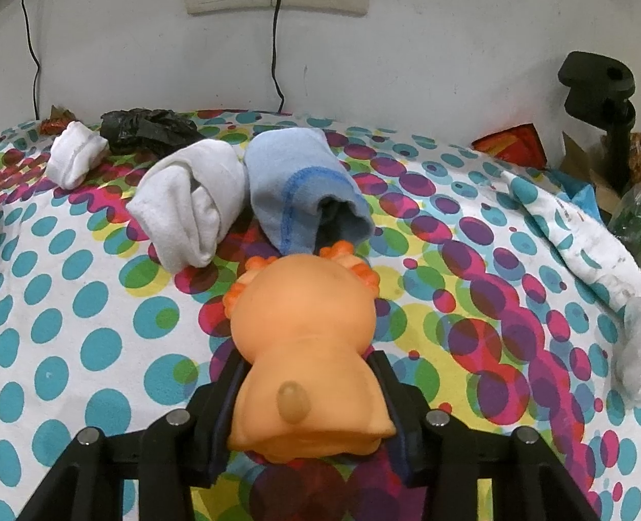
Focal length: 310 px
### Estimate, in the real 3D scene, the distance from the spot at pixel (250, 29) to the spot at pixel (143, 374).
29 cm

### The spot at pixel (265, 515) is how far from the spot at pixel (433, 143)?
32 cm

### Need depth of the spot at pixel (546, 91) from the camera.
23 cm

